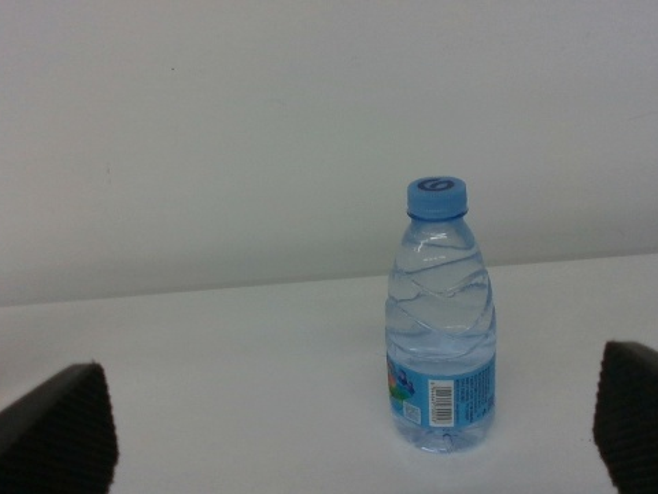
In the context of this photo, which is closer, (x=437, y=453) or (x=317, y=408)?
(x=437, y=453)

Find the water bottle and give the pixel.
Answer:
[440,323]

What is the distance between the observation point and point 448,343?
33.3 cm

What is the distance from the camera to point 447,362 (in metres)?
0.336

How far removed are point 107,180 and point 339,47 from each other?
0.263m

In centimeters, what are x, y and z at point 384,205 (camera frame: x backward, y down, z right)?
(-63.1, -4.3, 5.7)

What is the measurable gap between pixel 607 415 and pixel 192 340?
0.440 metres

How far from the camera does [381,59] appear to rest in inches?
22.45

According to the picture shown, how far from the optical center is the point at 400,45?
0.565 meters

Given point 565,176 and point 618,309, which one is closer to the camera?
point 618,309

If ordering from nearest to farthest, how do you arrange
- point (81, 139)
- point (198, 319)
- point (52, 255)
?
point (198, 319) < point (81, 139) < point (52, 255)

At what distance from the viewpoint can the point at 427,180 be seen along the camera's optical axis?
0.339 meters

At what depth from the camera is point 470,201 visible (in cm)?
62.9

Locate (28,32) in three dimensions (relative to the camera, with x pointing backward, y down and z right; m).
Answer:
(-0.561, -0.194, -0.272)

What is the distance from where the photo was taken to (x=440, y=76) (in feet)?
1.892

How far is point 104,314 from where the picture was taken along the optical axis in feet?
1.880

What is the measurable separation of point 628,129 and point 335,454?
0.429 m

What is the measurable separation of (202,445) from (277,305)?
0.180 m
